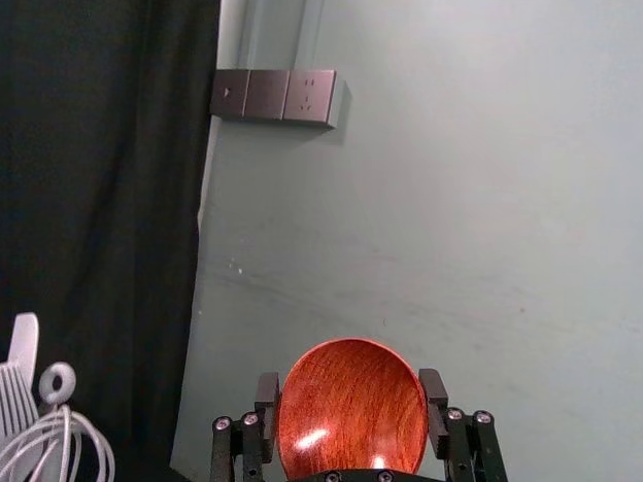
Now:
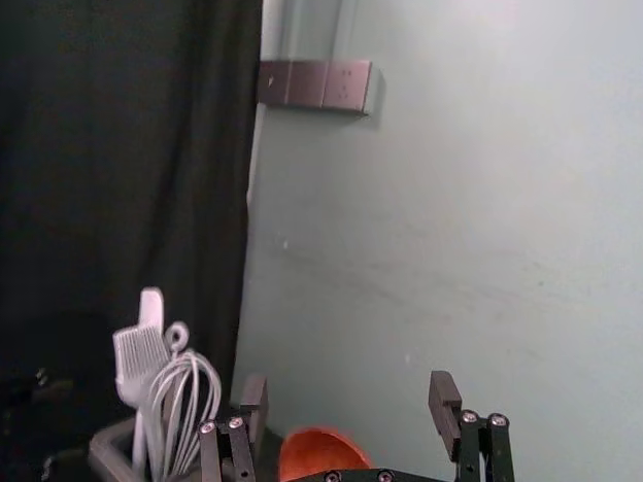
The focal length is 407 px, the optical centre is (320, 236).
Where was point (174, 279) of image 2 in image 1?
[109, 308]
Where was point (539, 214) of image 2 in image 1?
[518, 234]
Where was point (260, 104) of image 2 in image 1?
[214, 117]
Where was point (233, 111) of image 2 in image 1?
[184, 122]
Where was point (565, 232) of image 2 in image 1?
[546, 253]
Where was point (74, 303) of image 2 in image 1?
out of view
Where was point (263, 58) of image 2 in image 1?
[219, 67]
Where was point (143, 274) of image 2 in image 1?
[69, 302]
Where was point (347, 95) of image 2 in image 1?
[310, 106]
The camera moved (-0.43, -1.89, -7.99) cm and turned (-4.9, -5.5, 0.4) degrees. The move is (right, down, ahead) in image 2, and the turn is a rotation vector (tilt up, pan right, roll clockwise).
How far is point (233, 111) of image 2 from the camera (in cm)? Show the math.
Same point in image 1: (184, 122)
Lens distortion: small
With the camera's turn undone = (184, 122) rotated by (4.9, 5.5, -0.4) degrees = (222, 88)
Disparity in y = 88 - 111 = -23 px
Pixels from centre = 88 - 236 = -148 px
Depth = (focal length × move down - pixels from centre × move ahead) / disparity = (407 × (-1.89) - (-148) × (-7.99)) / (-23) = (-769.23 - 1182.52) / (-23) = -1951.75 / (-23) = 84.9 cm
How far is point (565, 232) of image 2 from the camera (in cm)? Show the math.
Same point in image 1: (546, 253)
Lens distortion: small
With the camera's turn undone = (546, 253) rotated by (4.9, 5.5, -0.4) degrees = (600, 216)
Disparity in x = 600 - 565 = 35 px
Pixels from centre = 600 - 320 = 280 px
Depth = (focal length × move right - pixels from centre × move ahead) / disparity = (407 × (-0.43) - 280 × (-7.99)) / 35 = (-175.01 - (-2237.2)) / 35 = 2062.19 / 35 = 58.9 cm
